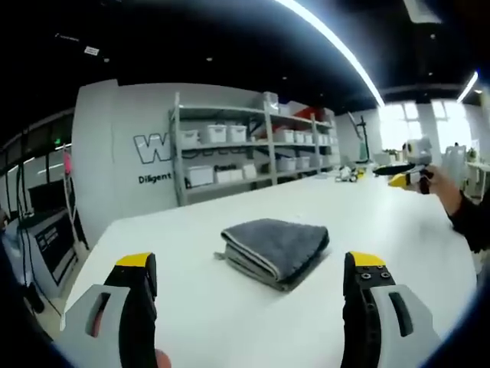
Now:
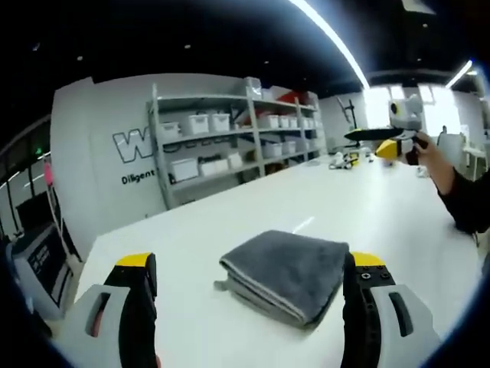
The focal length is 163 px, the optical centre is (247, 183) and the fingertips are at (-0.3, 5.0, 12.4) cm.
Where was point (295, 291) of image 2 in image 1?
[276, 255]
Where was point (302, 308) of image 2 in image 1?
[279, 267]
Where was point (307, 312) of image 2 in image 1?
[282, 270]
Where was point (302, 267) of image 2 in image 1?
[284, 240]
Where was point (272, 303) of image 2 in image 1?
[257, 263]
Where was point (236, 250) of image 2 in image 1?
[235, 226]
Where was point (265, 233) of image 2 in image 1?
[261, 219]
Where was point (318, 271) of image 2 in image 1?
[296, 243]
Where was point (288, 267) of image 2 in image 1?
[273, 239]
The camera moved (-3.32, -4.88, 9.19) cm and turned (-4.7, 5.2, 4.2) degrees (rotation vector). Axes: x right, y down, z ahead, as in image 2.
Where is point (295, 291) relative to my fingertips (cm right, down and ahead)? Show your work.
Match in image 1: (276, 255)
Lens distortion: too large to triangulate
Depth: about 17.7 cm
Right of the camera: about 6.5 cm
Down from the camera: about 14.6 cm
From the fingertips = (right, down, depth) - fingertips = (6.5, 14.6, 17.7) - (-0.3, 5.0, 12.4) = (6.8, 9.6, 5.3) cm
Between the fingers? no
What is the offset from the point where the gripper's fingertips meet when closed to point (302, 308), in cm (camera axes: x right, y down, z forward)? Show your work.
Match in image 1: (279, 267)
Lens distortion: too large to triangulate
Depth: about 15.0 cm
Right of the camera: about 6.9 cm
Down from the camera: about 15.8 cm
From the fingertips = (right, down, depth) - fingertips = (6.9, 15.8, 15.0) - (-0.3, 5.0, 12.4) = (7.2, 10.8, 2.6) cm
Between the fingers? no
